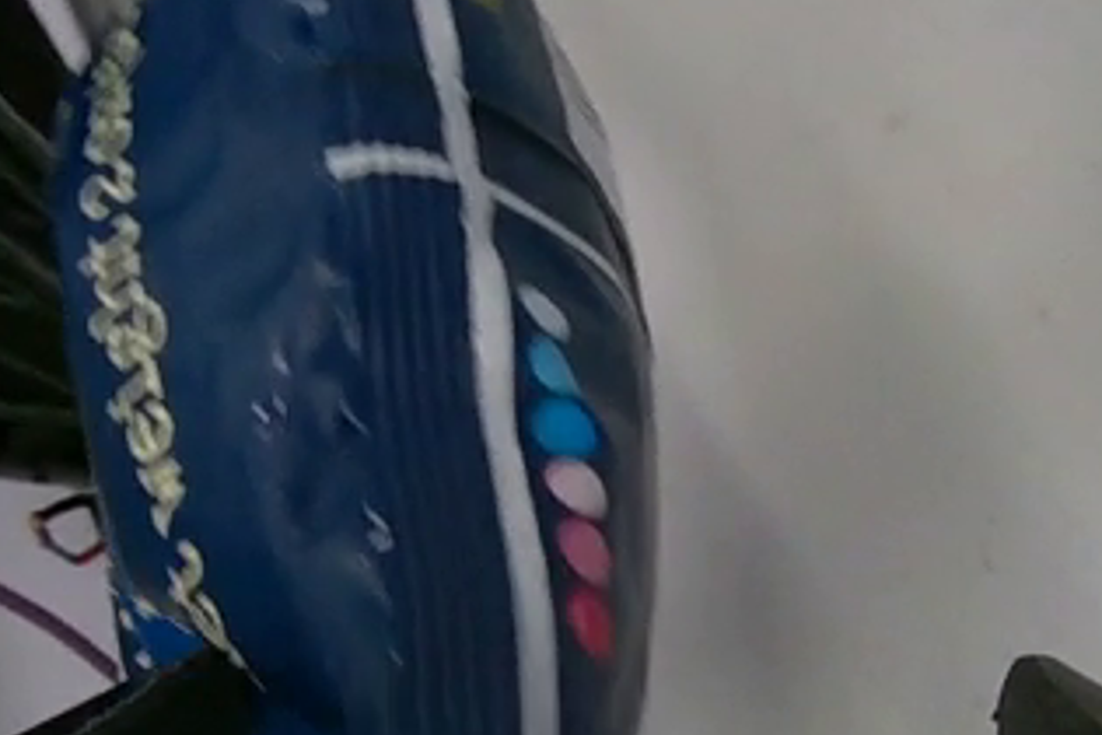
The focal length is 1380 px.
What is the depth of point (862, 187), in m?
0.346
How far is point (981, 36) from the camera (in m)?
0.329
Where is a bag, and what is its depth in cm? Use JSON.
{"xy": [355, 334], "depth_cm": 12.3}
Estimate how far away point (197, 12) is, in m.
0.142
